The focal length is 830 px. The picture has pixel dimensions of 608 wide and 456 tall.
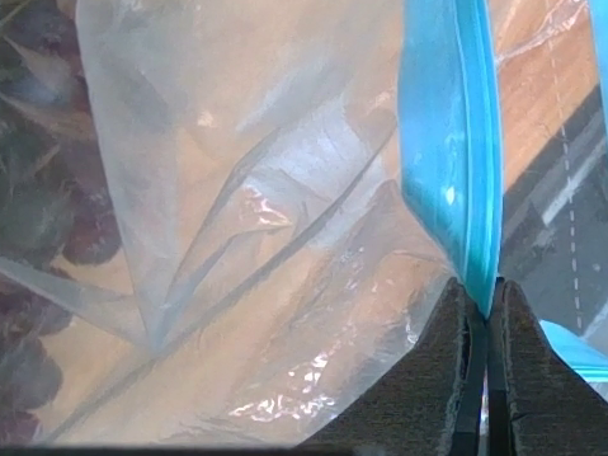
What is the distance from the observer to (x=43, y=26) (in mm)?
284

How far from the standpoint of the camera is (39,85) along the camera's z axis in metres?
0.28

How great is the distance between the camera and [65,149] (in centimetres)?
29.2

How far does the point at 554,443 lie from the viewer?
75mm

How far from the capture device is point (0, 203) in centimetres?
29.1

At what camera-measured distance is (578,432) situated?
77 millimetres

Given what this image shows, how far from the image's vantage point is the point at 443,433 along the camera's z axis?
7.9 cm

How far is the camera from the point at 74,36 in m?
0.29

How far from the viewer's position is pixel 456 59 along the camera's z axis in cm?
13.3
